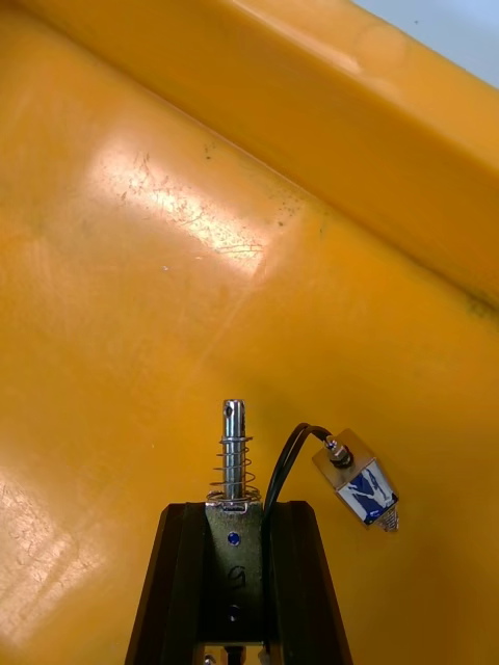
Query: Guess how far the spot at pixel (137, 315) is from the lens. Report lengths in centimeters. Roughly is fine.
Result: 16 cm
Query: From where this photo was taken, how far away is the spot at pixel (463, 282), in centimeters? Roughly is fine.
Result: 14 cm
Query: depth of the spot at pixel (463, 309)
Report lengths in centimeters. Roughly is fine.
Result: 15 cm
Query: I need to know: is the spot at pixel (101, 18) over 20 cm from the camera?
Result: No
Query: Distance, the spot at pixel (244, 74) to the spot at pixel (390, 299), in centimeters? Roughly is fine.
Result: 9 cm
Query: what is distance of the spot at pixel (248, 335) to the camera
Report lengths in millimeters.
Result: 156 mm
